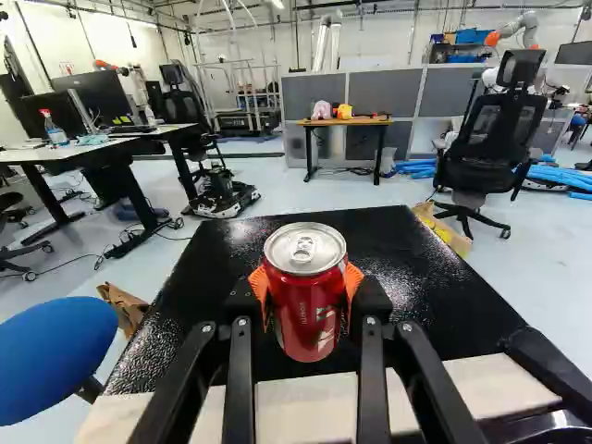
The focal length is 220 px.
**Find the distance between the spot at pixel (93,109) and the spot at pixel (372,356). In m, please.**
2.48

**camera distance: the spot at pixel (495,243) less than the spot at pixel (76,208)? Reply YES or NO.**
YES.

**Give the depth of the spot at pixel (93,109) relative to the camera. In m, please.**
1.66

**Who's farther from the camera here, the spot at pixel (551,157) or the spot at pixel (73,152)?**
spot at pixel (551,157)

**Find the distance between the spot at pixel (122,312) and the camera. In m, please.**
0.95

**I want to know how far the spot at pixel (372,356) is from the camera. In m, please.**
0.11

